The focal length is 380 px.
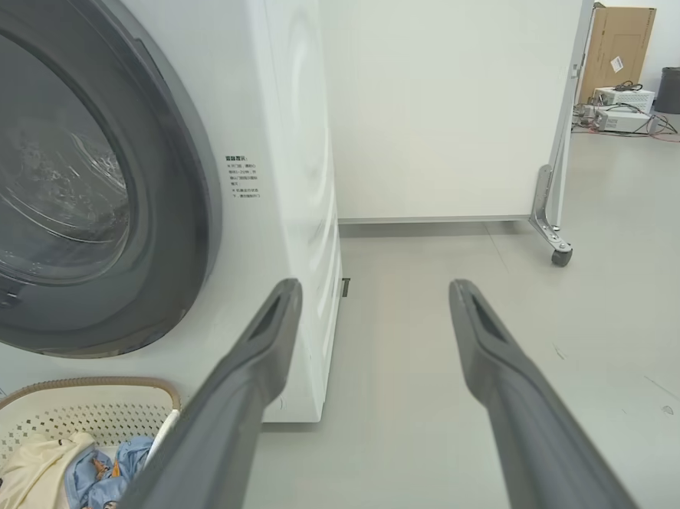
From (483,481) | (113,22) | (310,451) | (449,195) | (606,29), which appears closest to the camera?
(113,22)

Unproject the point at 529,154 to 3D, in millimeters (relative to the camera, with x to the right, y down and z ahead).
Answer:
(500, -268, 979)

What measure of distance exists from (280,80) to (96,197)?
0.26m

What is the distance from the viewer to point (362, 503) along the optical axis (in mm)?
490

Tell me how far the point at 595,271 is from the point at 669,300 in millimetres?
172

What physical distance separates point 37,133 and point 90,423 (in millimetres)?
424

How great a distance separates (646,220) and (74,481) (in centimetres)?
155.5

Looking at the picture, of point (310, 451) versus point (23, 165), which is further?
point (310, 451)

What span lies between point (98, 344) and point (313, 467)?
13.46 inches

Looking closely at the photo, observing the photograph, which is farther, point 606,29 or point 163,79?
point 606,29

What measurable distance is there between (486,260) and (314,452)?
694 millimetres

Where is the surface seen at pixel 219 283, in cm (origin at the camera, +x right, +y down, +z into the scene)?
(-14.4, 3.4, 45.3)

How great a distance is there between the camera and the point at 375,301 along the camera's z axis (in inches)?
35.00

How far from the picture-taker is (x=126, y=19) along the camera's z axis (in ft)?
1.04

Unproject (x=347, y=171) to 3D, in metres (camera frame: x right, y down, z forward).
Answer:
(0.020, -0.228, 1.030)

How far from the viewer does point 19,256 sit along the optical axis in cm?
47.7

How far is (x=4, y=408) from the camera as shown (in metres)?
0.52

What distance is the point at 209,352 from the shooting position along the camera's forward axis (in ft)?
1.67

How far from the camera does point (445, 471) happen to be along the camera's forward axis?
1.699ft

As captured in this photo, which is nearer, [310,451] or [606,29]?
[310,451]

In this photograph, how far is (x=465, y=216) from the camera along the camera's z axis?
1.07 m

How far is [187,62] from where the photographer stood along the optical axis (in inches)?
13.40

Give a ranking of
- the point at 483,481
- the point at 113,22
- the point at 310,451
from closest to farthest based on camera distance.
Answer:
the point at 113,22 < the point at 483,481 < the point at 310,451
